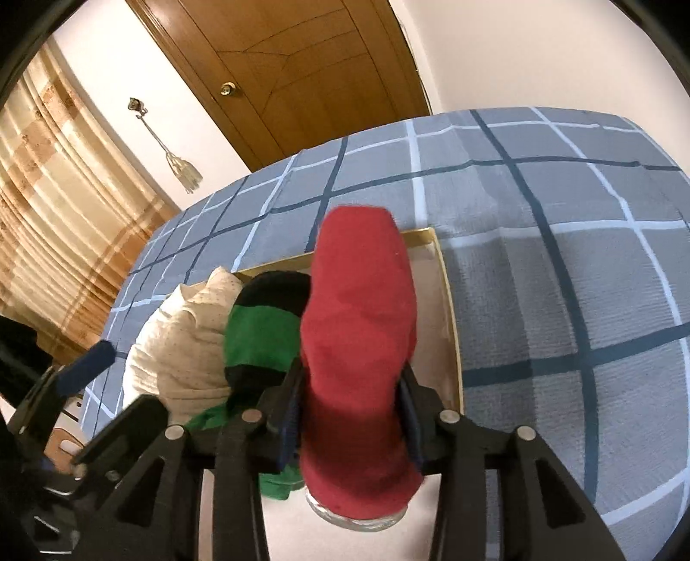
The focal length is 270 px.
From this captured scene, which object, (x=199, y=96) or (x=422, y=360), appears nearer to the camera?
(x=422, y=360)

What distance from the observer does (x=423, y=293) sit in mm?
167

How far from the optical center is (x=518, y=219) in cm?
16.3

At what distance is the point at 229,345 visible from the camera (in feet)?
0.47

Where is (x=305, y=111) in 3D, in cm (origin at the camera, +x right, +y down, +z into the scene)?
(-16.9, -78.1, 91.1)

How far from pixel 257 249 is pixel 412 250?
17.4cm

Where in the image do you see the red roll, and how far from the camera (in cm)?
[358, 327], 10.1 cm

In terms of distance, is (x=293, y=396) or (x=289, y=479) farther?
(x=289, y=479)

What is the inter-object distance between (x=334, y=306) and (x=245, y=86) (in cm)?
117.5

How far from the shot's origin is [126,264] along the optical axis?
115.1 cm

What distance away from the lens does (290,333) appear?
14.2 centimetres

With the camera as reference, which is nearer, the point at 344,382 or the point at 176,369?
the point at 344,382

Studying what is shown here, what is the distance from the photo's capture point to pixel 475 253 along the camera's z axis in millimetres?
170

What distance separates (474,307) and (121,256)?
168.2 centimetres

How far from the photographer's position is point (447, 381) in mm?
131

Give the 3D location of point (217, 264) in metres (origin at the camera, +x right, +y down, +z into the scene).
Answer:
(-0.157, -0.041, 0.298)

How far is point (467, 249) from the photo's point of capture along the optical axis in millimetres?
175

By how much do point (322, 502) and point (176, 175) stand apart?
4.597 ft
